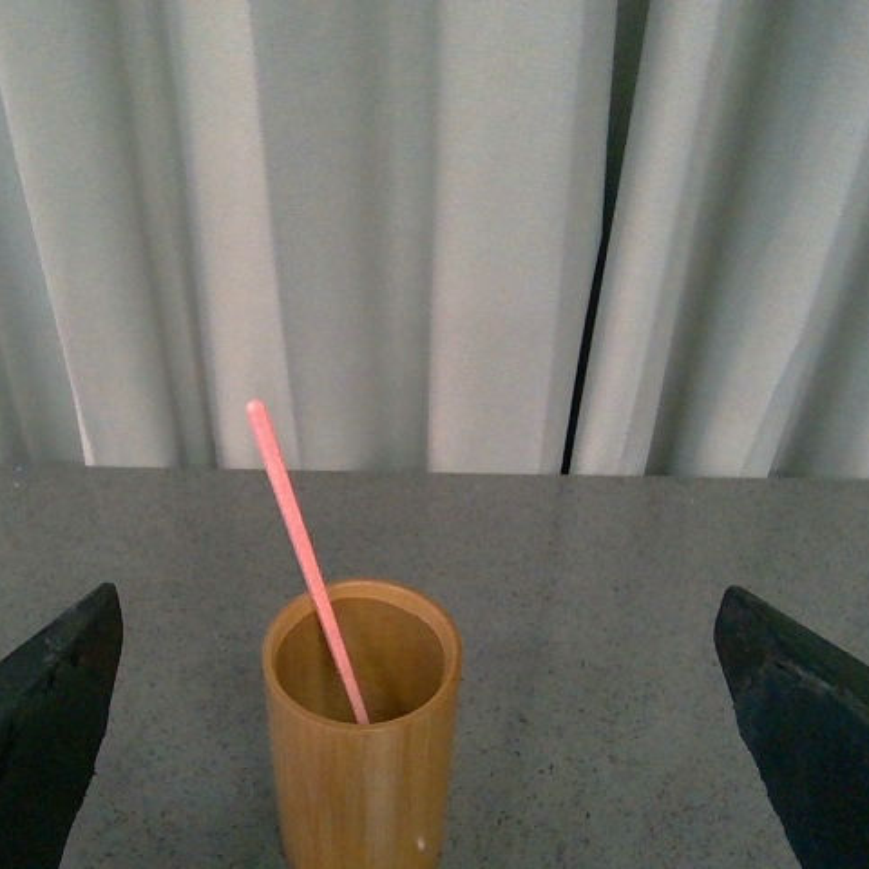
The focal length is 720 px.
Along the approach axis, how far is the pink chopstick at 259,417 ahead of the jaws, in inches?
7.4
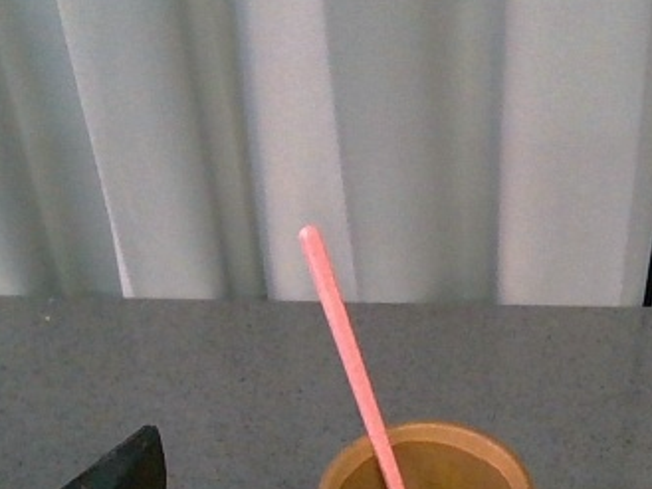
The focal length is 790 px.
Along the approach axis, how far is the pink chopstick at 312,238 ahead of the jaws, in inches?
7.4
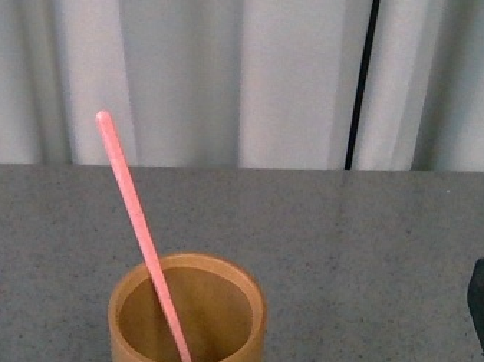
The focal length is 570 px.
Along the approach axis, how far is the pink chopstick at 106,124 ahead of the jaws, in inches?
7.4
